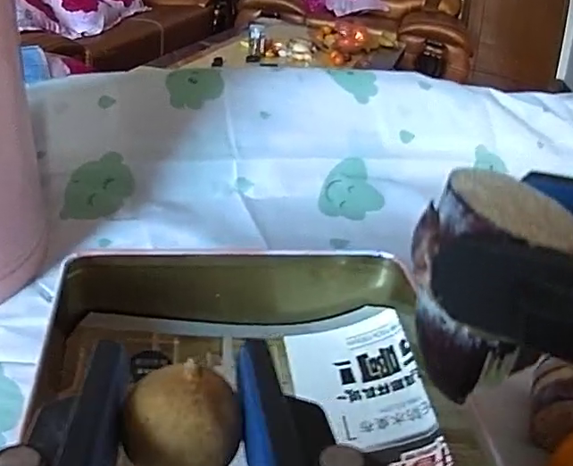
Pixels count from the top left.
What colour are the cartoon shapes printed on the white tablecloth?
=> The cartoon shapes on the tablecloth are green.
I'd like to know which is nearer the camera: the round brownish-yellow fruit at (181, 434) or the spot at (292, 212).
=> round brownish-yellow fruit at (181, 434)
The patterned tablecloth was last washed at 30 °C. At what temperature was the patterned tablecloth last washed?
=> 30 °C
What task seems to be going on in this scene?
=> Food items such as a round fruit seem to be being picked up and moved into or out of a metal tray.
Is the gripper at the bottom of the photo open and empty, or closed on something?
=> The gripper looks closed on something, with its fingers on either side of a round object.
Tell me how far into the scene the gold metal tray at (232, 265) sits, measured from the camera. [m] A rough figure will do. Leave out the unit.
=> 0.24
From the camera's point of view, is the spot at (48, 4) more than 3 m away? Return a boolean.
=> false
